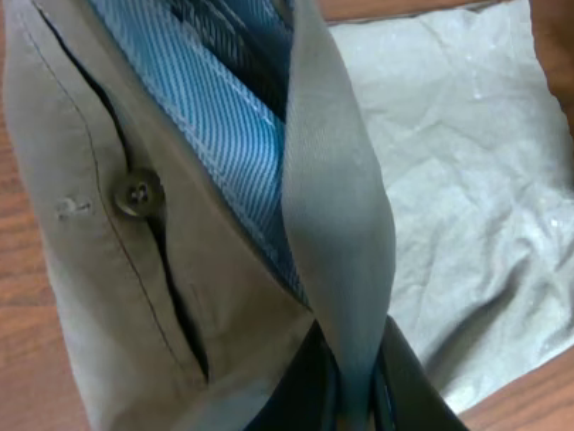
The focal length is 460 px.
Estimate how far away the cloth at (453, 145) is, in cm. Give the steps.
True size ~ 25.5 cm
Edges: (406, 19), (537, 366)
Size in pixels = sqrt((537 - 406)**2 + (366 - 19)**2) = 371 px
Depth = focal length * true size / size in pixels = 460 * 25.5 / 371 = 31.6 cm
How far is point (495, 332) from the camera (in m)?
0.29
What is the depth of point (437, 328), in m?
0.29
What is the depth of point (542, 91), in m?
0.35
